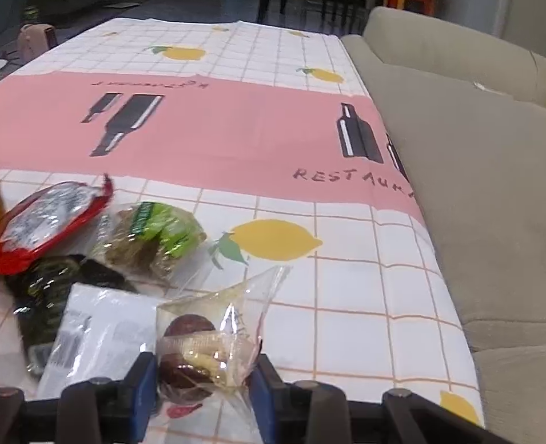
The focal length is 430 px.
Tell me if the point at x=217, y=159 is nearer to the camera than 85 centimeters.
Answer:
yep
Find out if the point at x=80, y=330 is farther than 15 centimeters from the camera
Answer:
yep
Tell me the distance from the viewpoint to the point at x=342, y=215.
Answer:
35.3 centimeters
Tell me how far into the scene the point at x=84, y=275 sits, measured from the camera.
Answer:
22.8 centimeters
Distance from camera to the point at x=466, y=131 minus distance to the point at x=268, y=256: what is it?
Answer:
26.3 centimeters
